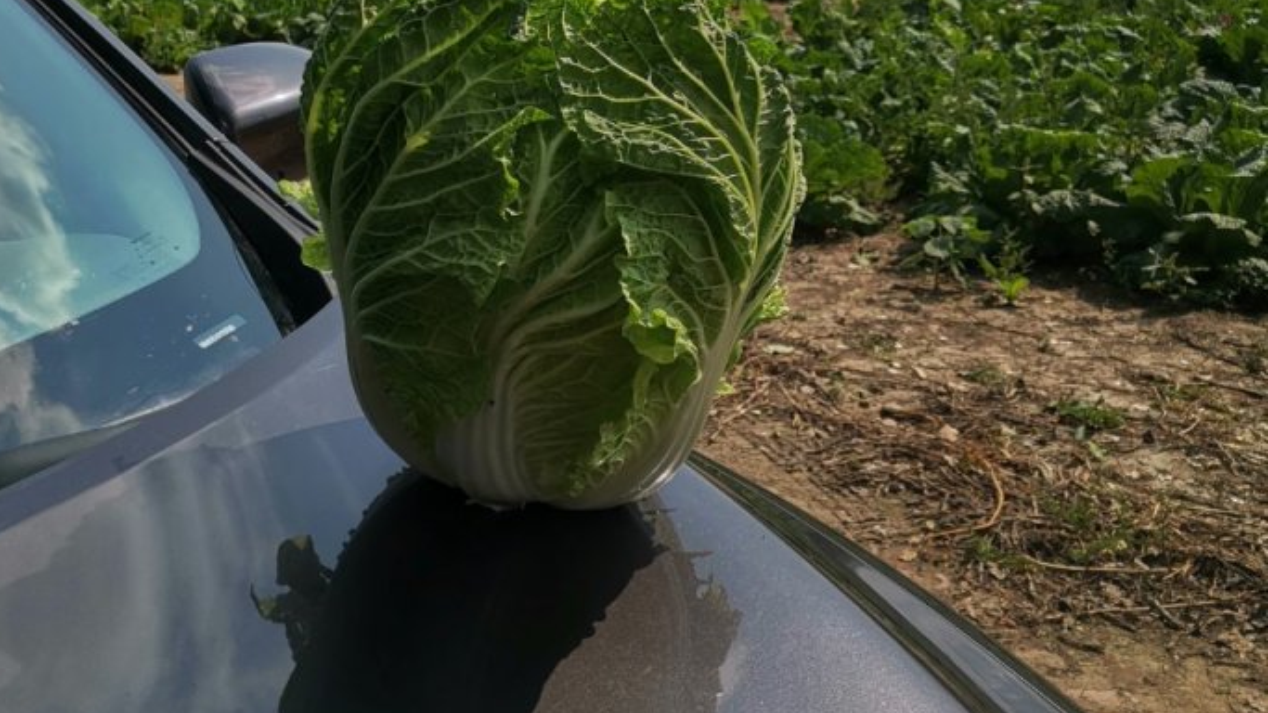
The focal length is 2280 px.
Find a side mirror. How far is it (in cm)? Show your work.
Position in the image: (255, 103)
Opposite edges: (219, 49), (305, 177)
Size in the image = sqrt((305 - 219)^2 + (177 - 49)^2) = 154 px
Real size: about 13.5 cm
Distance from the camera = focal length * real size / size in the image = 2280 * 13.5 / 154 = 199.9 cm
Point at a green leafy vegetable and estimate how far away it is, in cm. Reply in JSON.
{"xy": [543, 210], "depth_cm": 139.8}
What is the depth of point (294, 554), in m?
1.454
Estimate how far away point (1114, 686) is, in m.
2.505
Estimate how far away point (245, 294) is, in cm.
171.3
